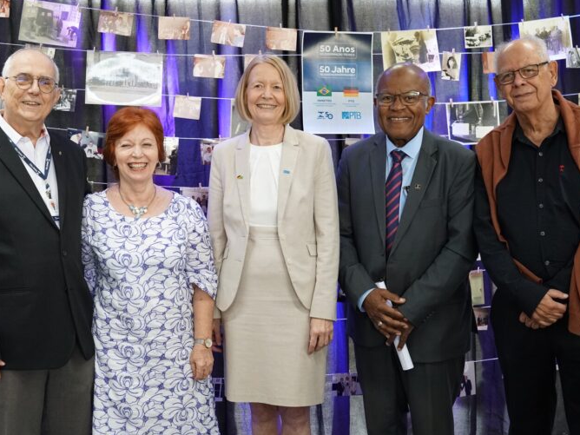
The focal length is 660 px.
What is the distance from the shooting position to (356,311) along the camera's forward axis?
249 cm

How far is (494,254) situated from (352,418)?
1.35 meters

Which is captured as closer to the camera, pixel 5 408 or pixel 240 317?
pixel 5 408

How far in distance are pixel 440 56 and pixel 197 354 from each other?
1914mm

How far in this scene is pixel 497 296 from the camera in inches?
101

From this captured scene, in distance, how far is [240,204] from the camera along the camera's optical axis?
2415mm

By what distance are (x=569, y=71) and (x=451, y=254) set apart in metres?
1.52

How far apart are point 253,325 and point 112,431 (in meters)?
0.62

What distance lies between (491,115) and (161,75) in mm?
1592

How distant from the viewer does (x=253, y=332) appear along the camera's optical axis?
2.44m

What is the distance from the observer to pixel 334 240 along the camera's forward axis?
246 cm

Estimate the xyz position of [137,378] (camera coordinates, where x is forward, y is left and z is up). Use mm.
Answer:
(2117, 493, -519)

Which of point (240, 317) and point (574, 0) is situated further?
point (574, 0)

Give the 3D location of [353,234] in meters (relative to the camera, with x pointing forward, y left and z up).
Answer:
(2.54, -0.24, -0.07)

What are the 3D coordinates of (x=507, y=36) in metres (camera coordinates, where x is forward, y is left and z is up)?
(3.29, -1.06, 0.88)

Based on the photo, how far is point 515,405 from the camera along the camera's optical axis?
255 cm

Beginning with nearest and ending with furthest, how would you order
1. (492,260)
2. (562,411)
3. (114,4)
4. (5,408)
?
(5,408) → (492,260) → (114,4) → (562,411)

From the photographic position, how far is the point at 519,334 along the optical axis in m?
2.48

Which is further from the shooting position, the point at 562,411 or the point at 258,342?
the point at 562,411

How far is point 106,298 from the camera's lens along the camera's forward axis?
212 cm

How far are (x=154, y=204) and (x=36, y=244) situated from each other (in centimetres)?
41

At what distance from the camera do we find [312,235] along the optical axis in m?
2.46

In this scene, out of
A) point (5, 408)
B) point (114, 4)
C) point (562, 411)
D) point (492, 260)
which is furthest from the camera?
point (562, 411)
